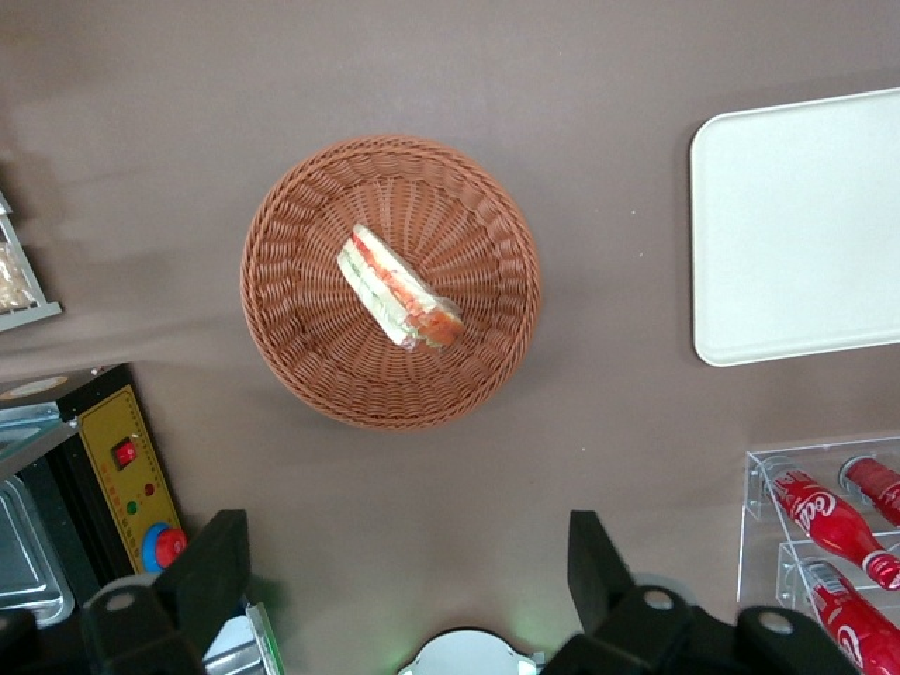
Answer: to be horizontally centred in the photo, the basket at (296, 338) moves right.
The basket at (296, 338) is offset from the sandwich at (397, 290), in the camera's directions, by 0.117 m to the left, 0.041 m down and 0.094 m forward.
